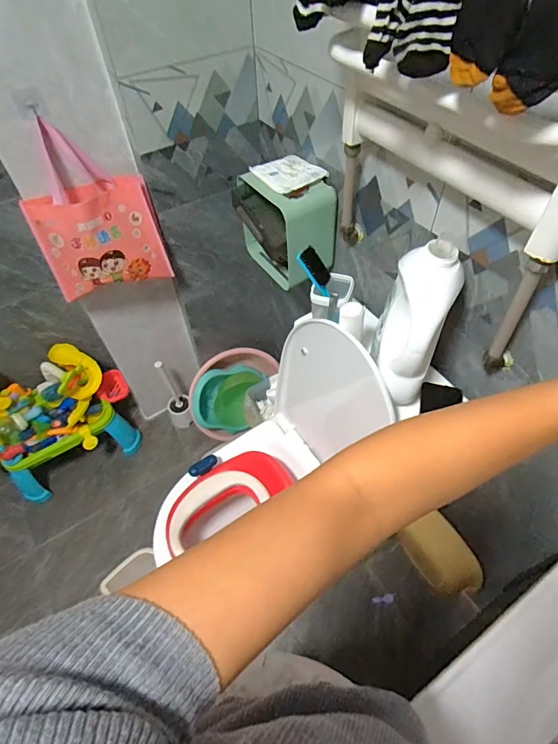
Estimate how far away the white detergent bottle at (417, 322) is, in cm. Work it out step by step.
Opposite edges: (453, 245), (391, 397)
Real size ≈ 27.0 cm
Size in pixels = √((453 − 391)² + (397 − 245)²) = 164 px
Focal length ≈ 420 px
Distance from the camera = focal length × real size ÷ size in pixels = 420 × 27.0 ÷ 164 = 69.1 cm
